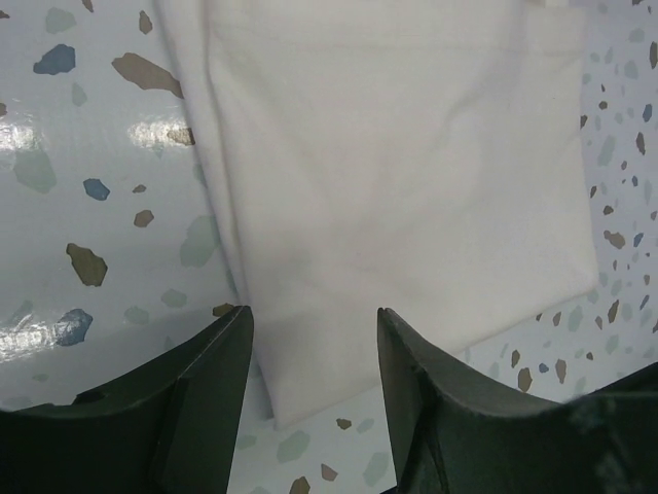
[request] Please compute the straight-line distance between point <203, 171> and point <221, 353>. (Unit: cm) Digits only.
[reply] 9.9
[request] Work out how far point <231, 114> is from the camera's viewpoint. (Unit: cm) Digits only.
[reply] 18.0
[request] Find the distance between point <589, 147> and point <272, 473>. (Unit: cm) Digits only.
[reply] 30.7
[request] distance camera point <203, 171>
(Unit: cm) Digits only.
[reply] 17.7
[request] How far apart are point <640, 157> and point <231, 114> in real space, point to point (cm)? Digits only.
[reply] 33.1
